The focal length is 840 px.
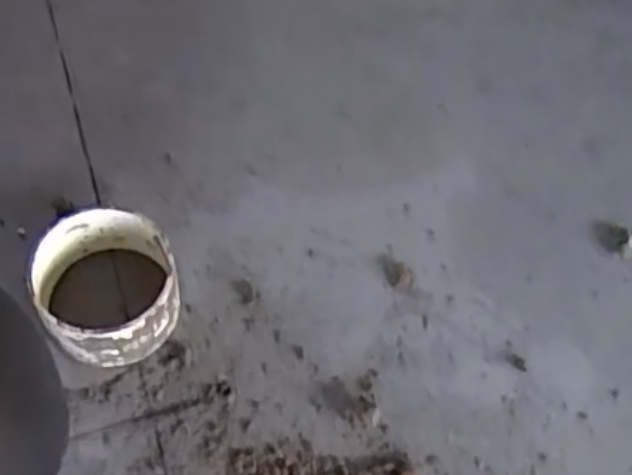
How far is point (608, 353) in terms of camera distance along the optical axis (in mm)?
721

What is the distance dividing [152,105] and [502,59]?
14.24 inches

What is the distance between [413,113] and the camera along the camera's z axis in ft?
2.741

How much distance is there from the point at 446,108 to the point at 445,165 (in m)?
0.070

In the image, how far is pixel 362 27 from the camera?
0.891 meters

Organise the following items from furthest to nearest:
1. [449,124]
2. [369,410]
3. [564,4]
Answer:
[564,4] > [449,124] > [369,410]

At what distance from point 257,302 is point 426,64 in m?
0.324

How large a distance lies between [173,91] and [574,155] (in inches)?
15.70

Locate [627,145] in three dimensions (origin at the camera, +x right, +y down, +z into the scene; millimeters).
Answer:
(309, -91, 836)

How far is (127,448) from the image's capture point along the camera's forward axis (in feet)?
2.148

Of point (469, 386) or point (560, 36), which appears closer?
point (469, 386)

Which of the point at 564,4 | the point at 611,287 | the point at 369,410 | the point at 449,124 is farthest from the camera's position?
the point at 564,4

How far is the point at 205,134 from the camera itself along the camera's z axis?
2.617ft

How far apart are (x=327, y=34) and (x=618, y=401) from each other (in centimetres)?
45.6

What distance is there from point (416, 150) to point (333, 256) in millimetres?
144

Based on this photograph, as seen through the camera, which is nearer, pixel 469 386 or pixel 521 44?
pixel 469 386

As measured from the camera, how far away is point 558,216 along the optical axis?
2.560 ft

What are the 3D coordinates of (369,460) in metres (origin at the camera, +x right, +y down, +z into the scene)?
(0.042, 0.174, 0.660)

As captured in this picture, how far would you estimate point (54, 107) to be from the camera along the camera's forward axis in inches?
34.03

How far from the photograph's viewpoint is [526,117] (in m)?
0.839

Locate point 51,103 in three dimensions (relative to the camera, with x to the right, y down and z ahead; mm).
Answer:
(-272, -138, 869)

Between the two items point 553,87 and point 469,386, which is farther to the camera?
point 553,87

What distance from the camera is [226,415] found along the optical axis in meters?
0.673
